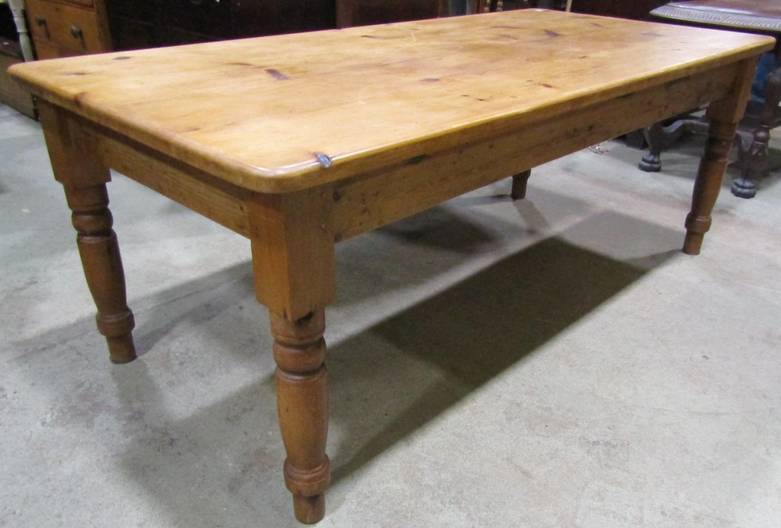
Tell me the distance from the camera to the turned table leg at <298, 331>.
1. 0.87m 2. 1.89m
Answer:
2. 1.89m
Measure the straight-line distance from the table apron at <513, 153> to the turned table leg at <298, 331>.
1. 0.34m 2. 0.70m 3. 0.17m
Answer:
2. 0.70m
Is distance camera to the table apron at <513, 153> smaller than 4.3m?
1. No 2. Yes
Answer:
2. Yes
